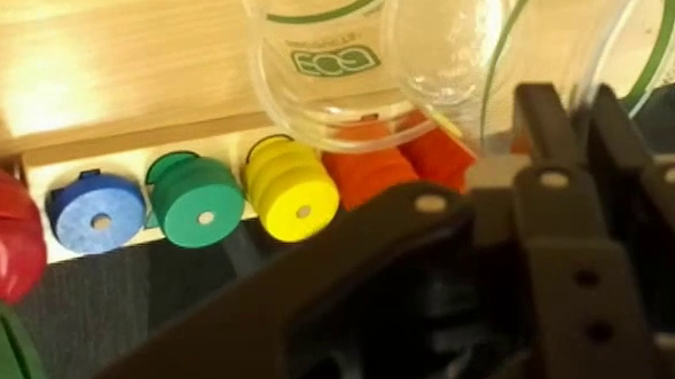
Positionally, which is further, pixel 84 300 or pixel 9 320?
pixel 84 300

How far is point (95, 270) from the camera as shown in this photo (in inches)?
62.00

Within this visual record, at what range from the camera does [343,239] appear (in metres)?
0.112

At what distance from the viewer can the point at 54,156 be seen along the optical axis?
0.352 metres

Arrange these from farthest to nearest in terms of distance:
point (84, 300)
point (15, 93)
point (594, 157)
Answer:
point (84, 300)
point (15, 93)
point (594, 157)

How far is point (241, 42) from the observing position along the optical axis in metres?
0.363

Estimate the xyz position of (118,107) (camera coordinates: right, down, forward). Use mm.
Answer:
(-90, -35, 358)

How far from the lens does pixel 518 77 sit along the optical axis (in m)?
0.179

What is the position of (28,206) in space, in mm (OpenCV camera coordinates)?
(-114, 6, 330)

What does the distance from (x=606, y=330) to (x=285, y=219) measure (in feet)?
0.976

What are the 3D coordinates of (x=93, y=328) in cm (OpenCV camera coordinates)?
(-45.3, 25.7, 167.1)

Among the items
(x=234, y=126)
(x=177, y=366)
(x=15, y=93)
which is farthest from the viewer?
(x=234, y=126)

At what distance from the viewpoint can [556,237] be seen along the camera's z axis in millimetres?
107

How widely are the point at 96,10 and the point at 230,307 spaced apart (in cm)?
25.2

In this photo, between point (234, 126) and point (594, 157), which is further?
point (234, 126)

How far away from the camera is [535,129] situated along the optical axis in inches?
5.70

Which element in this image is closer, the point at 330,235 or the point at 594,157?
the point at 330,235

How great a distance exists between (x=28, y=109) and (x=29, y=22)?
38 millimetres

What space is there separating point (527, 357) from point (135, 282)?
5.292 feet

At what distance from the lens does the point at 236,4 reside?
35.0 centimetres

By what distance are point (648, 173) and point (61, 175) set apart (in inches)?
10.83

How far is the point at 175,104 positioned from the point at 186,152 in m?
0.021

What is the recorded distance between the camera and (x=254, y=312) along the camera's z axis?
99mm
